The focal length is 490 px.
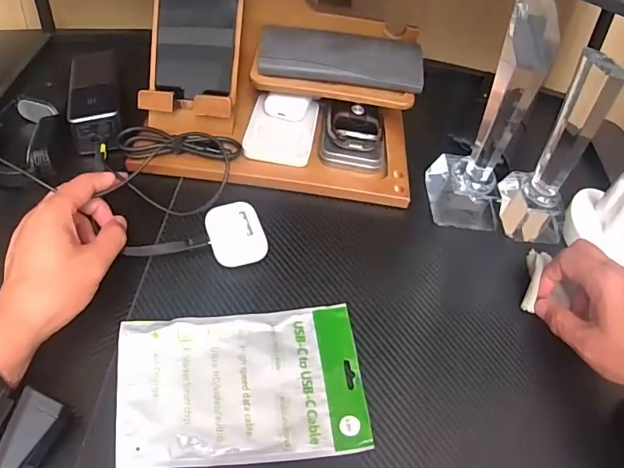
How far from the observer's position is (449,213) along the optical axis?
1.494 ft

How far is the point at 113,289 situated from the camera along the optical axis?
0.361 meters

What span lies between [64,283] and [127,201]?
4.81 inches

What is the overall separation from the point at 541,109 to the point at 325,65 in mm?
301

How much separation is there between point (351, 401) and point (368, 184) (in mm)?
204

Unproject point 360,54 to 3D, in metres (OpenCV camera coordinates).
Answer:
(0.050, -0.169, 0.443)

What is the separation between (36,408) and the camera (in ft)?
0.870

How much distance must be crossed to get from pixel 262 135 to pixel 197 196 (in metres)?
0.084

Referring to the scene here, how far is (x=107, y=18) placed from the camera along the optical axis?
0.665 m

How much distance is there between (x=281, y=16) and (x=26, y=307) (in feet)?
1.160

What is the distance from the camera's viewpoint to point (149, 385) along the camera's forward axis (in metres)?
0.312

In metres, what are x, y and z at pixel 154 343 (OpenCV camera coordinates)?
(-0.113, 0.080, 0.334)

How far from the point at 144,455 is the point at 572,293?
372 millimetres

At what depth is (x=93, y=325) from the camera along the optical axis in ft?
1.128

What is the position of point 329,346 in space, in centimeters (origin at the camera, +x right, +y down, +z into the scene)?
(1.4, 8.2, 35.6)

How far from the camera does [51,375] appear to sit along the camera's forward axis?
0.312 metres

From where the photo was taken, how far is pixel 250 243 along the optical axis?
39.1 cm

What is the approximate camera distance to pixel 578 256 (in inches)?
14.52
